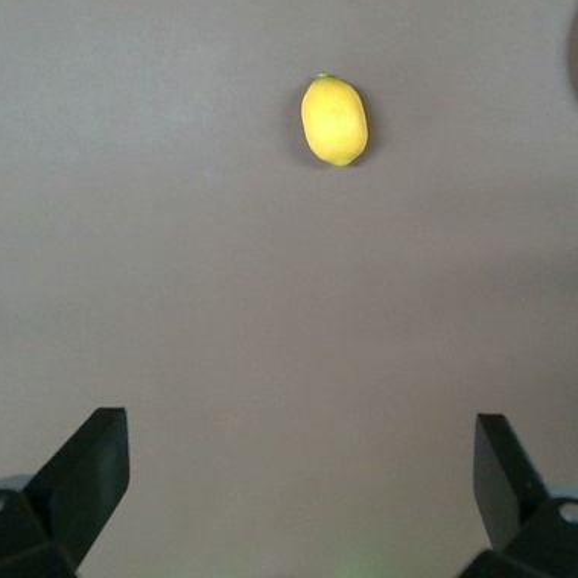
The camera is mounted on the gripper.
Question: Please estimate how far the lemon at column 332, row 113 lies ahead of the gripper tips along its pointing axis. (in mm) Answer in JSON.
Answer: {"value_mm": 405}

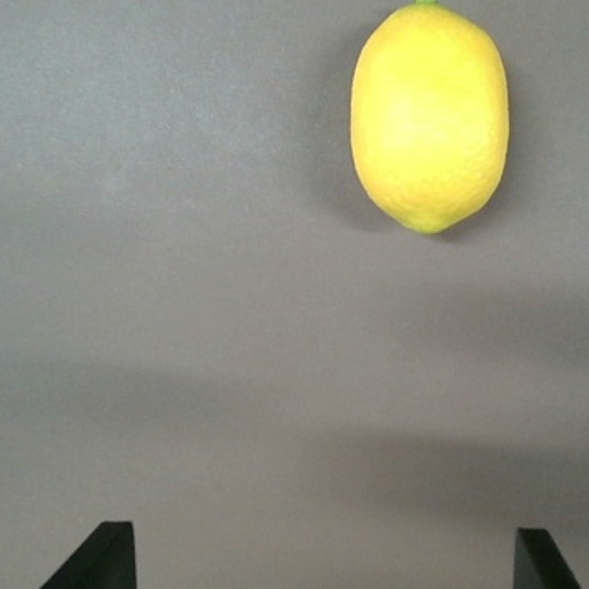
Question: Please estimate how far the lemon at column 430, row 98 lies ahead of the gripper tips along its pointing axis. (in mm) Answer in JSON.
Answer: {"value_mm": 71}

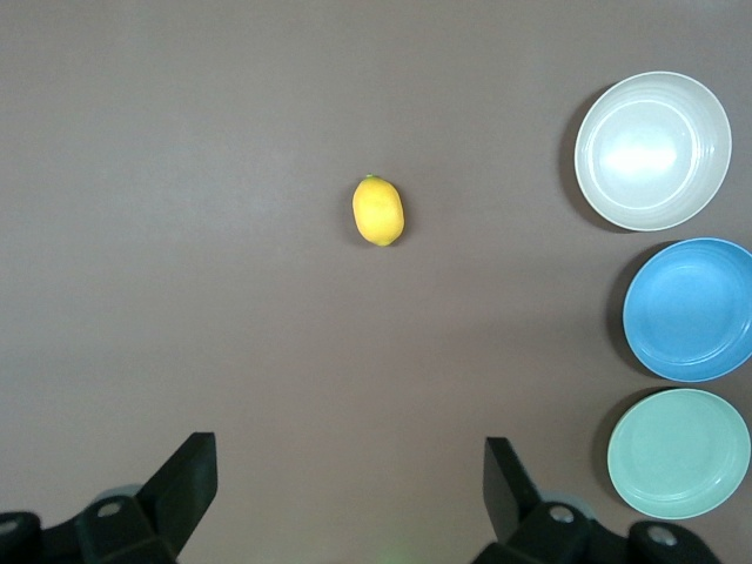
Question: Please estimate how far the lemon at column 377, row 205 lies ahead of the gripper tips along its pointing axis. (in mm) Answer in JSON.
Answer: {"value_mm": 406}

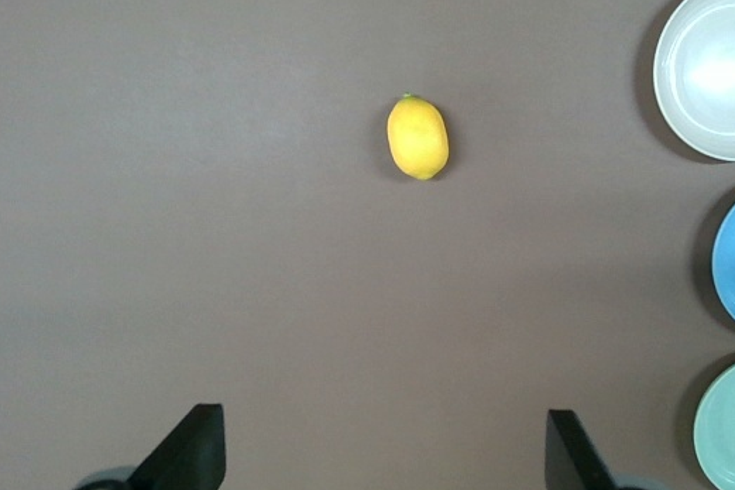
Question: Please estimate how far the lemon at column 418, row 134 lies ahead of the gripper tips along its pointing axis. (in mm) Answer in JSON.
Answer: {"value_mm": 405}

